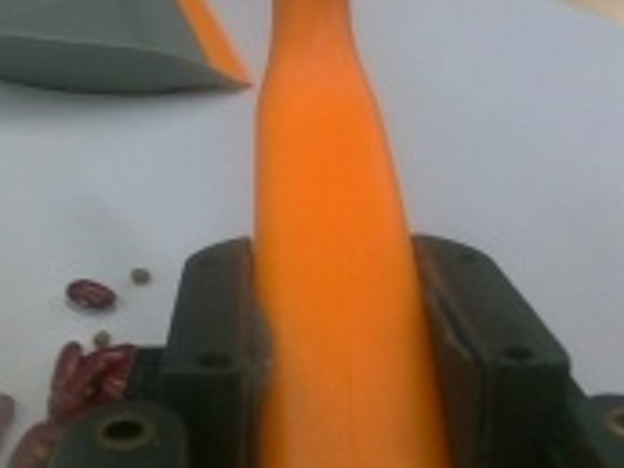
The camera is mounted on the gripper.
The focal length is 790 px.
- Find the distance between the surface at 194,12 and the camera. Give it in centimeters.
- Its depth is about 37.9 centimeters.
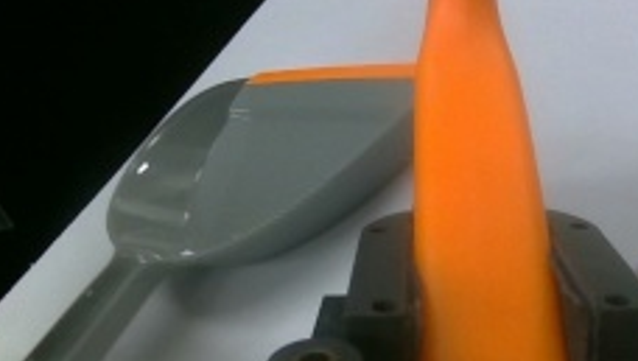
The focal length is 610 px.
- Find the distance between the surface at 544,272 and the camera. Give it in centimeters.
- Its depth is about 8.3 centimeters.
